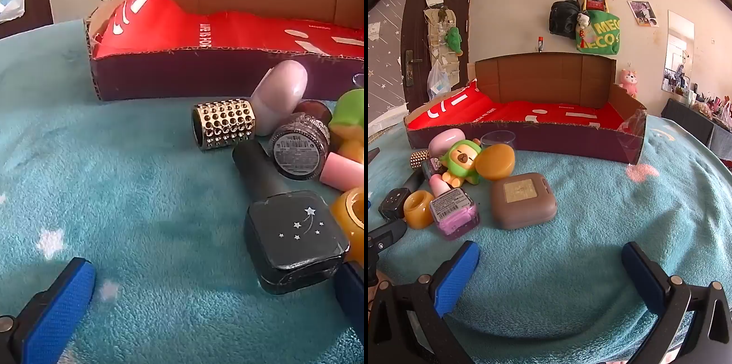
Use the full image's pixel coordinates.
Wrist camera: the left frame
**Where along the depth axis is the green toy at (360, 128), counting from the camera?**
Roughly 13.6cm.

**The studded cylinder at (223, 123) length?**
Roughly 3.4cm.

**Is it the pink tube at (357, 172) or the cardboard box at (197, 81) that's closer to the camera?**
The pink tube.

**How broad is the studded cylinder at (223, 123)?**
Roughly 2.4cm.

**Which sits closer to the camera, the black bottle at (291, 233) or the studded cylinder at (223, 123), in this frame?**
The black bottle.

